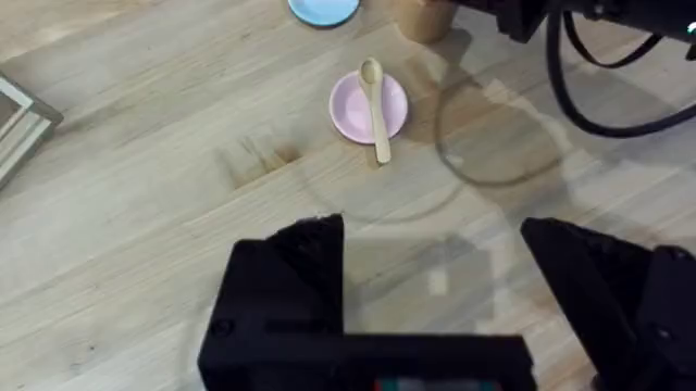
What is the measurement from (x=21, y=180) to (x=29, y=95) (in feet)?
0.275

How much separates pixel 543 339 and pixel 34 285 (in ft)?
1.589

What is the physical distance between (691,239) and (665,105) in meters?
0.143

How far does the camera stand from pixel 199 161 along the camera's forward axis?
39.7cm

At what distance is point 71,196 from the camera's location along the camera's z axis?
0.387 m

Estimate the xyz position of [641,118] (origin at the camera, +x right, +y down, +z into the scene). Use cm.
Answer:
(31.5, -8.6, 42.0)

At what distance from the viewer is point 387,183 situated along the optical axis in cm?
40.0

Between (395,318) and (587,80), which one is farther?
(587,80)

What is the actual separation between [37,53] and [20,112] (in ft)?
0.301

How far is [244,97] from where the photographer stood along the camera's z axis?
41.0 centimetres

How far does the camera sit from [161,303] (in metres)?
0.372

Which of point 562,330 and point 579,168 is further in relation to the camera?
point 579,168

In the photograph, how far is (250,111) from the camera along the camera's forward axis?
40.8cm

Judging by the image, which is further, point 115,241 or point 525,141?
point 525,141

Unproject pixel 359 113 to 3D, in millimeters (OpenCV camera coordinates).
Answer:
(15, -88, 405)

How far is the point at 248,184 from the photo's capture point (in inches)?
15.54

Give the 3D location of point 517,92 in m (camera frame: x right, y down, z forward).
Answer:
(0.183, -0.113, 0.421)

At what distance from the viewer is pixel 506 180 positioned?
404 mm

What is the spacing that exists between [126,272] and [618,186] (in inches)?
19.53

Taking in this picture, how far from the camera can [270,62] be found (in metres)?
0.418

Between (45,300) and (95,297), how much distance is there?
0.046 meters
